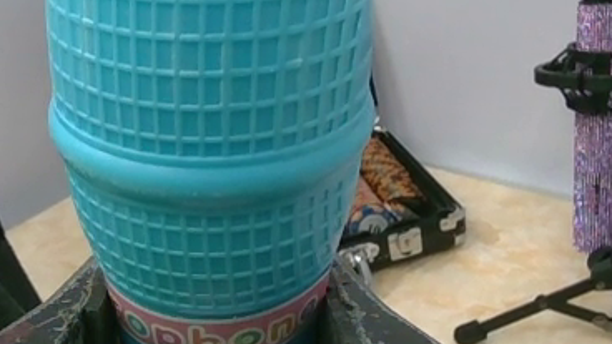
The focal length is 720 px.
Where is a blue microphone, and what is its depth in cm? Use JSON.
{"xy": [212, 44], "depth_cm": 7.2}
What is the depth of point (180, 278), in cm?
9.1
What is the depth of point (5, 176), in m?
0.871
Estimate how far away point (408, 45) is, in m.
0.759
